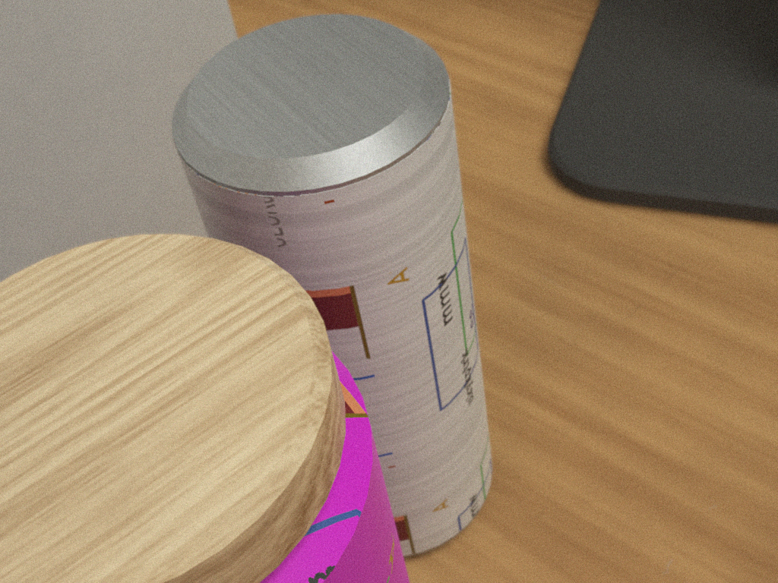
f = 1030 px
Q1. Where along the depth axis is point (326, 488), counting from the camera? A rough figure will do.
A1. Somewhere near 0.13 m.

Q2. how far apart point (716, 423) and the can located at (359, 232)
A rough figure will do.
A2. I get 0.15 m.

Q3. What's the length of the vector from point (687, 279) to point (229, 448)? A rough figure will do.
A3. Roughly 0.23 m.

Q4. Point (412, 452) to point (326, 488), how far? A rough figure will do.
A4. Around 0.11 m.

Q5. Point (229, 448) further away than point (412, 452)? (yes/no)
A5. No.

Q6. Am I right that point (687, 279) is closer to the camera than the can located at (359, 232), or not? (yes/no)
A6. No.

